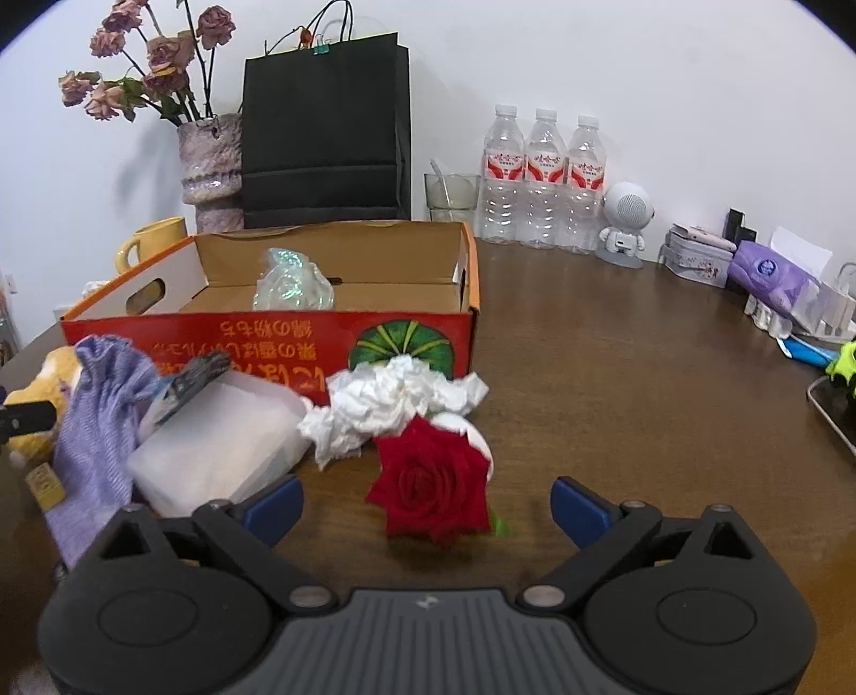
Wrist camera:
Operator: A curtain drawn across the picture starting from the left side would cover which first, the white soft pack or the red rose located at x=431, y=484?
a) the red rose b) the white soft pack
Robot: b)
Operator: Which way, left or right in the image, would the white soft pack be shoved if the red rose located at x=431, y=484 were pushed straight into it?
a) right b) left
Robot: b)
